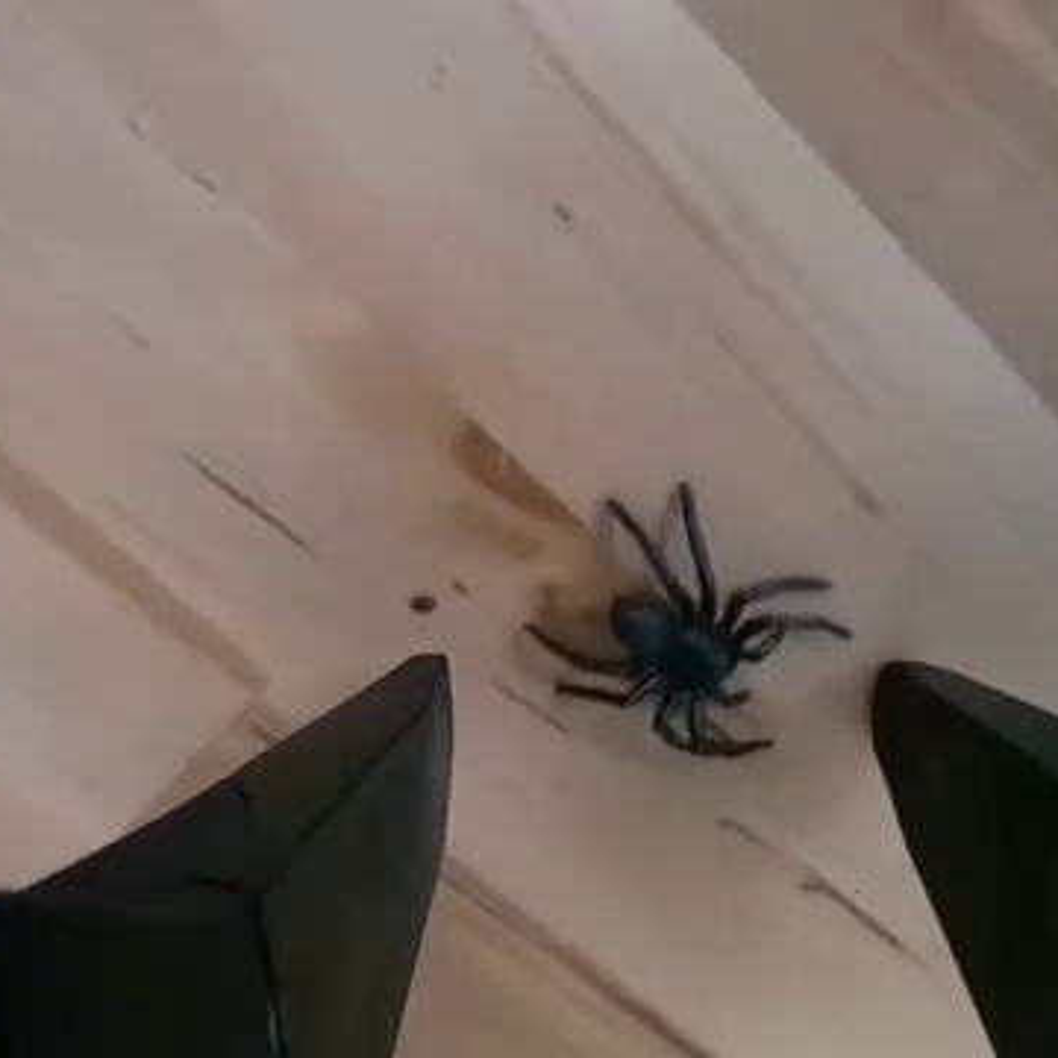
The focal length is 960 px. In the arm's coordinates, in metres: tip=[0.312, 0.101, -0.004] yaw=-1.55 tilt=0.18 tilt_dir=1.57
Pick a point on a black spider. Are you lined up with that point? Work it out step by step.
Black spider: at (680, 639)
Where the gripper would land: (688, 673)
Gap right in the image ≈ -0.001 m
Gap up in the image ≈ 0.004 m
Image right, in the arm's axes = (cos(yaw), sin(yaw)) = (cos(-1.55), sin(-1.55)) = (0.021, -1.000)
Image up, in the arm's axes = (-sin(yaw), cos(yaw)) = (1.000, 0.021)
Move = gap right · image right + gap up · image up = -0.001 · (0.021, -1.000) + 0.004 · (1.000, 0.021) = (0.004, 0.001) m
Goal = tip + move = (0.312, 0.101) + (0.004, 0.001) = (0.316, 0.102) m
Length of the move = √(0.004² + 0.001²) = 0.004 m
Lined up (within 0.02 m)? 0.004 < 0.02, so yes
